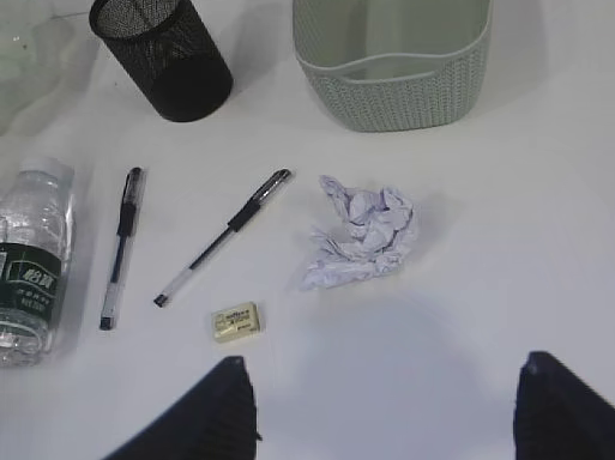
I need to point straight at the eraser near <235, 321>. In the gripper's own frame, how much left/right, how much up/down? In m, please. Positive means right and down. -0.102, 0.156
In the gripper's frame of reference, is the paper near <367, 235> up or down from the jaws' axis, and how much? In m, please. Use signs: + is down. 0.097
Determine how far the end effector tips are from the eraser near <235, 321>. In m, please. 0.333
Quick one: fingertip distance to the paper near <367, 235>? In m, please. 0.313
